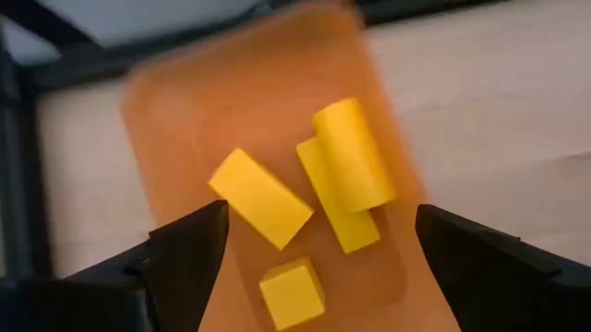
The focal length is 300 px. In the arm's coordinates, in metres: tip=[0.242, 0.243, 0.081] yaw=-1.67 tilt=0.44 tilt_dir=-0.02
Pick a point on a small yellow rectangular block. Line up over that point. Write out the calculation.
Small yellow rectangular block: pixel (290, 286)
Spot straight below the gripper: (319, 209)
Error right in the picture ~ -0.017 m
Error up in the picture ~ -0.041 m
Picture right, in the arm's axes = (cos(yaw), sin(yaw)) = (cos(-1.67), sin(-1.67)) = (-0.099, -0.995)
Picture up, in the arm's axes = (-sin(yaw), cos(yaw)) = (0.995, -0.099)
Move = error right * picture right + error up * picture up = -0.017 * (-0.099, -0.995) + (-0.041) * (0.995, -0.099) = (-0.039, 0.021) m
Target = tip + move = (0.242, 0.243) + (-0.039, 0.021) = (0.203, 0.264) m
Length of the move = sqrt((-0.039)**2 + 0.021**2) = 0.044 m
Lined up already (within 0.02 m)? 0.044 >= 0.02, so no
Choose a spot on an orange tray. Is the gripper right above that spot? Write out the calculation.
Orange tray: pixel (233, 93)
Spot straight below the gripper: (319, 209)
Error right in the picture ~ -0.059 m
Error up in the picture ~ 0.081 m
Picture right, in the arm's axes = (cos(yaw), sin(yaw)) = (cos(-1.67), sin(-1.67)) = (-0.099, -0.995)
Picture up, in the arm's axes = (-sin(yaw), cos(yaw)) = (0.995, -0.099)
Move = error right * picture right + error up * picture up = -0.059 * (-0.099, -0.995) + 0.081 * (0.995, -0.099) = (0.086, 0.051) m
Target = tip + move = (0.242, 0.243) + (0.086, 0.051) = (0.328, 0.294) m
Length of the move = sqrt(0.086**2 + 0.051**2) = 0.100 m
Lined up (within 0.02 m)? 0.100 >= 0.02, so no
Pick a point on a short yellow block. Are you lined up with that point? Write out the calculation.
Short yellow block: pixel (362, 179)
Spot straight below the gripper: (319, 209)
Error right in the picture ~ 0.020 m
Error up in the picture ~ 0.017 m
Picture right, in the arm's axes = (cos(yaw), sin(yaw)) = (cos(-1.67), sin(-1.67)) = (-0.099, -0.995)
Picture up, in the arm's axes = (-sin(yaw), cos(yaw)) = (0.995, -0.099)
Move = error right * picture right + error up * picture up = 0.020 * (-0.099, -0.995) + 0.017 * (0.995, -0.099) = (0.015, -0.022) m
Target = tip + move = (0.242, 0.243) + (0.015, -0.022) = (0.257, 0.221) m
Length of the move = sqrt(0.015**2 + (-0.022)**2) = 0.027 m
Lined up (within 0.02 m)? 0.027 >= 0.02, so no
